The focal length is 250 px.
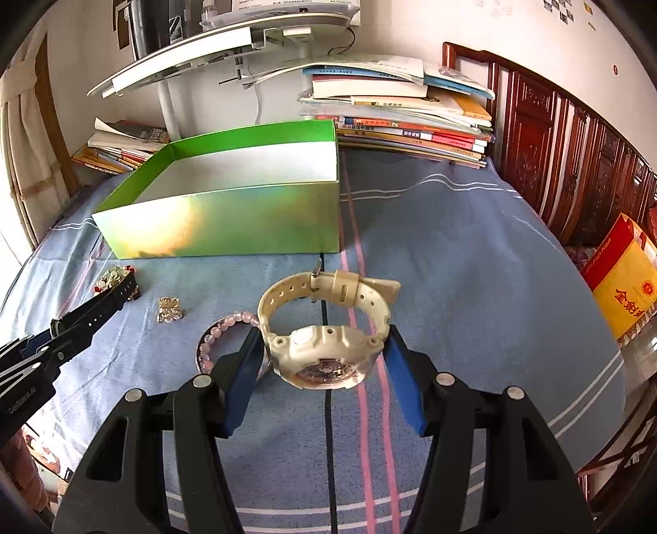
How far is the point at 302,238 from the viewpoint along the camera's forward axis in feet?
0.702

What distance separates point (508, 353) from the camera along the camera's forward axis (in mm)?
148

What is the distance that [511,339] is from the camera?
0.508 ft

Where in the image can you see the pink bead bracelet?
(221, 327)

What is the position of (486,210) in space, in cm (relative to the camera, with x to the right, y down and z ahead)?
(20.8, -7.2, 27.1)

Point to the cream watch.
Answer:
(327, 329)

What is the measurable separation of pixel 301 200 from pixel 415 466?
197 mm

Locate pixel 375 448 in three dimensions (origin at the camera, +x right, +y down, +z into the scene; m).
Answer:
(0.030, 0.106, 0.117)

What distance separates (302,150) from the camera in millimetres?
335

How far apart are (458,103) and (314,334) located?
16.41 inches

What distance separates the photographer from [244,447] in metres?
0.118

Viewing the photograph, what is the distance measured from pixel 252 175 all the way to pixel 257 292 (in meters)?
0.206

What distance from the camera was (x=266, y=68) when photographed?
0.434 meters

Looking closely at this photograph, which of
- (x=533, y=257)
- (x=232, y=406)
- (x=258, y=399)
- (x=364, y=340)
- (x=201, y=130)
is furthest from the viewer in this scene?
(x=201, y=130)

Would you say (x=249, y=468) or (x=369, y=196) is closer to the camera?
(x=249, y=468)

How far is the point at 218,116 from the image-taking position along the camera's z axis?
0.519 m

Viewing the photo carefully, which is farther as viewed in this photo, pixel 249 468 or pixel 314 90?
pixel 314 90

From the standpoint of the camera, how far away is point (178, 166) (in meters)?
0.341

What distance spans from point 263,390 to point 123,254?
0.235 metres
